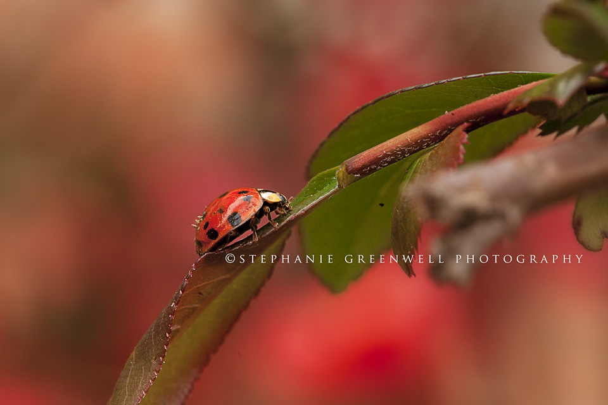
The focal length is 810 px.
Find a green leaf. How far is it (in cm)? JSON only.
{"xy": [408, 114], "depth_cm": 5.3}
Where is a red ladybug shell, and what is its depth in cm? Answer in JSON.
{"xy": [226, 216], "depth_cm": 6.4}
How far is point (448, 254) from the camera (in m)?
0.033
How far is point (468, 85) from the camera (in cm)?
5.0
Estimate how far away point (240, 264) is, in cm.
5.2
